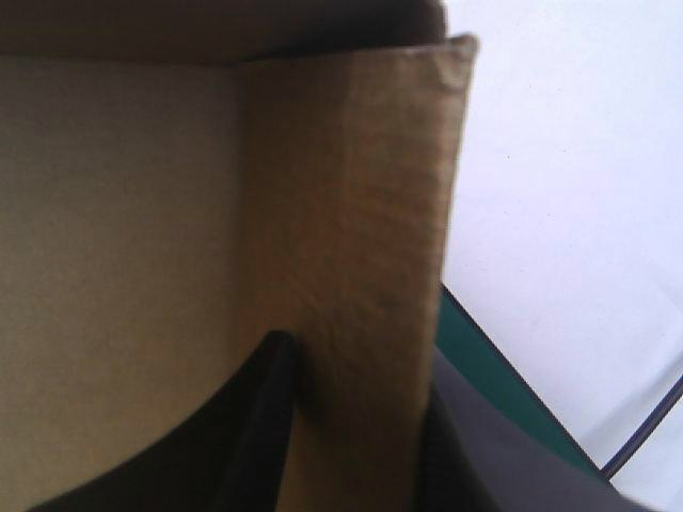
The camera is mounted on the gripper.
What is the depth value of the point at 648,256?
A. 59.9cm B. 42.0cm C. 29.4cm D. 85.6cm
C
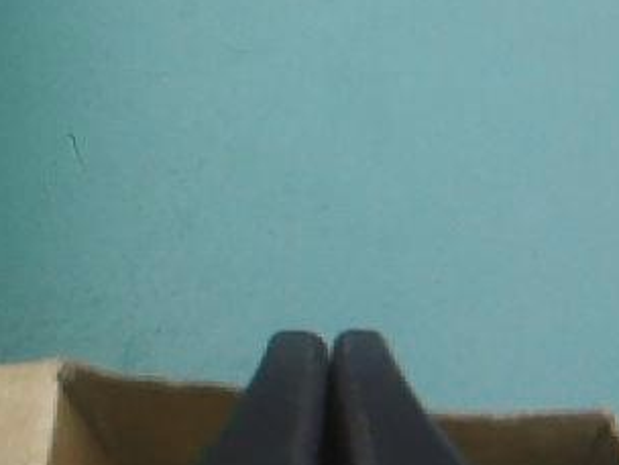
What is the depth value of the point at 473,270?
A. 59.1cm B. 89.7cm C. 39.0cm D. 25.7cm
C
